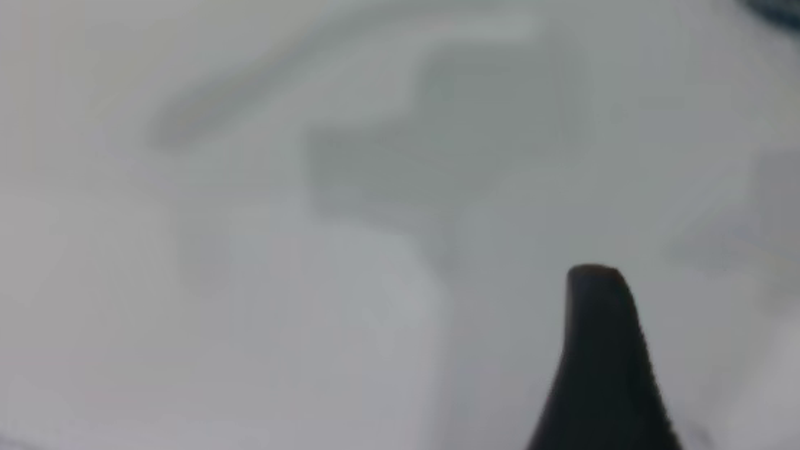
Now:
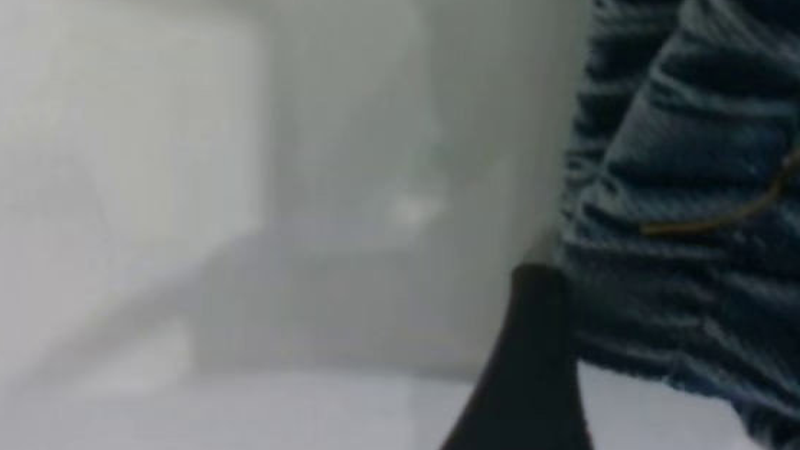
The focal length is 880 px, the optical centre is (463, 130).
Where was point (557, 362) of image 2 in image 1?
on the gripper
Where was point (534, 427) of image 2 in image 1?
on the gripper
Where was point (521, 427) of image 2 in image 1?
on the gripper
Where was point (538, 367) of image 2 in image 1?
on the gripper
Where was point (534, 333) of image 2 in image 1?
on the gripper
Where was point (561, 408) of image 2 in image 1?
on the gripper
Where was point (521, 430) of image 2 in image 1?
on the gripper
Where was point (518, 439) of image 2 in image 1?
on the gripper
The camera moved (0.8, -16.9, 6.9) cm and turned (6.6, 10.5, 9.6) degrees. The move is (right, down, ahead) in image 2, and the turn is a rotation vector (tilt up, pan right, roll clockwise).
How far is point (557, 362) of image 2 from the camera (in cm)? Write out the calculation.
Match in image 1: it moves with the camera, so can't triangulate
Estimated depth: about 9.9 cm
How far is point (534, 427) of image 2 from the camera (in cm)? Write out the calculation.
Match in image 1: it moves with the camera, so can't triangulate
Estimated depth: about 8.6 cm
